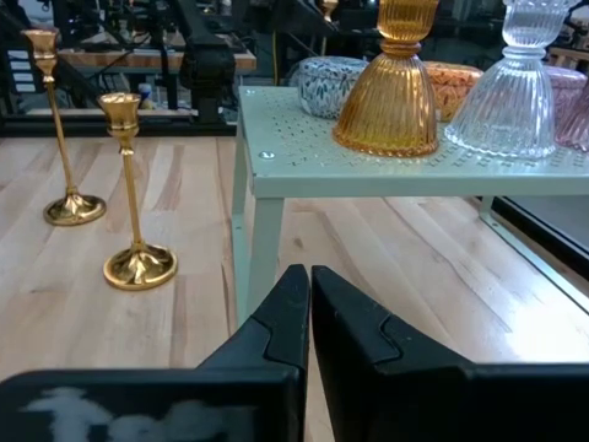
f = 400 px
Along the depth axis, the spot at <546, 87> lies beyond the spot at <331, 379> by 168 mm.
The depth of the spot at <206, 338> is 304 mm.
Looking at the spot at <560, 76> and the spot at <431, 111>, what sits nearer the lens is the spot at <431, 111>.
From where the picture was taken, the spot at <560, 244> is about 442 mm away.
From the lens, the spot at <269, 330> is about 69 mm away.
